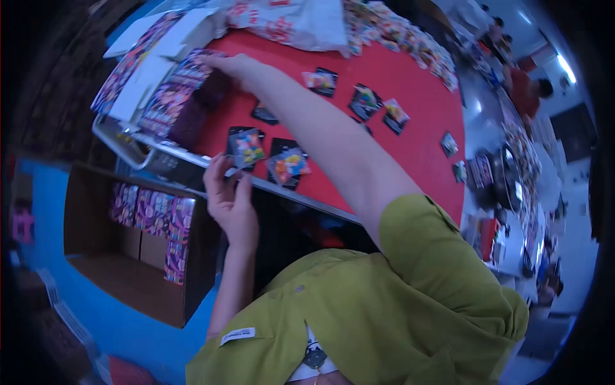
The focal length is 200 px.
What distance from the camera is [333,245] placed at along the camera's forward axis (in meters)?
0.57

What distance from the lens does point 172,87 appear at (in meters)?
0.26

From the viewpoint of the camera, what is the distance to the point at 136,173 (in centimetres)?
59.5

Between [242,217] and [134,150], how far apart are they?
58.8 cm

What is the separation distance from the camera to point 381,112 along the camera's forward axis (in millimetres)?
431

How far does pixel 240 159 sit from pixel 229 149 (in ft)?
0.10

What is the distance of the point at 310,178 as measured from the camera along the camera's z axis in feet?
1.31

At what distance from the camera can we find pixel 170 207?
2.058ft

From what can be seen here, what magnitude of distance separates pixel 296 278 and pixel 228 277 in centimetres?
11.2

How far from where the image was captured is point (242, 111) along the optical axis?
373 millimetres

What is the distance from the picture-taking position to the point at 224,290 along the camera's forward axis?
27.7cm

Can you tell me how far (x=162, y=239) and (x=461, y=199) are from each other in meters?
1.05

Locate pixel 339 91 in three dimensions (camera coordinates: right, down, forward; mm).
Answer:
(84, -238, 419)

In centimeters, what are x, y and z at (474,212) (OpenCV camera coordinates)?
(57.0, 6.7, 47.3)

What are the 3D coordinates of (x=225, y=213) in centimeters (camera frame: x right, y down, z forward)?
(-10.6, 2.8, 25.2)

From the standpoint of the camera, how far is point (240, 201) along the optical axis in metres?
0.26
